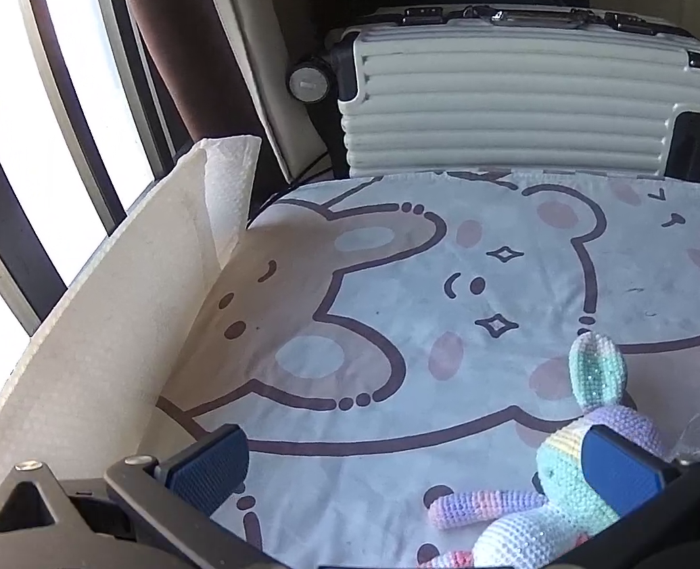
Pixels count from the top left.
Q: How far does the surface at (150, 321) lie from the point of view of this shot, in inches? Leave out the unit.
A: 16
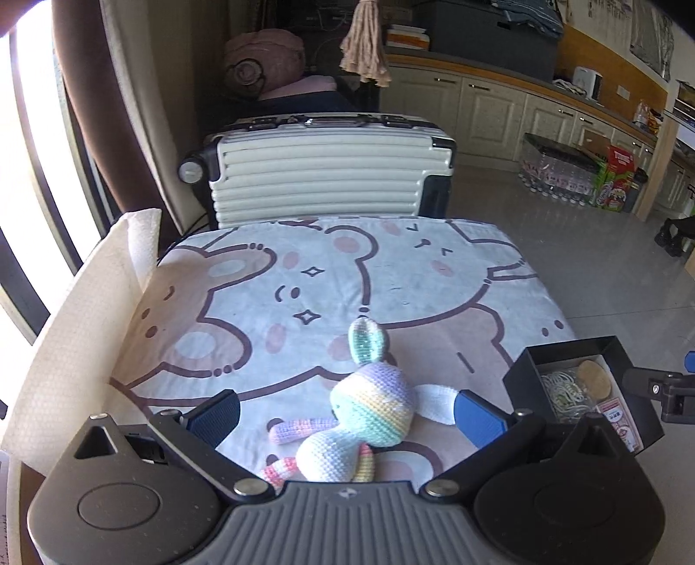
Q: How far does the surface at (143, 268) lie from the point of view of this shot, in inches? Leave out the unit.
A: 20
